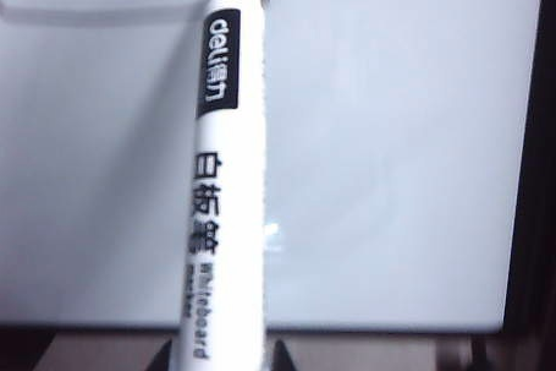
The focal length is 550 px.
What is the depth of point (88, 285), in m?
0.36
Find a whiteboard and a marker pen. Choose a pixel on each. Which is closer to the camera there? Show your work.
Whiteboard: at (39, 85), depth ≈ 23.1 cm
Marker pen: at (220, 333), depth ≈ 9.2 cm
Comparison: 9.2 < 23.1
Closer to the camera: marker pen
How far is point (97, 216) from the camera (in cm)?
29.7
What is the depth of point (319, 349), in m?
1.09
